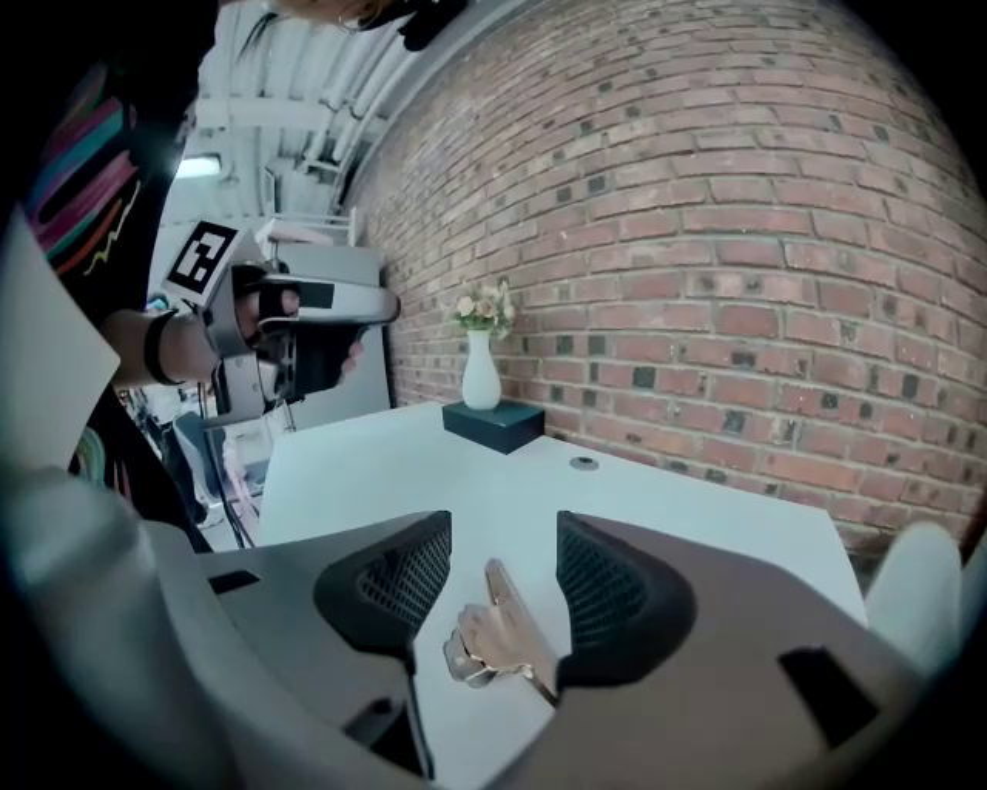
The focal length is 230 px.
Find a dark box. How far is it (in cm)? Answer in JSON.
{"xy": [509, 426], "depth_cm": 50.7}
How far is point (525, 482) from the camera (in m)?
0.41
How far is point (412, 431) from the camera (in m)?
0.67
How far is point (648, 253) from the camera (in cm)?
36.3
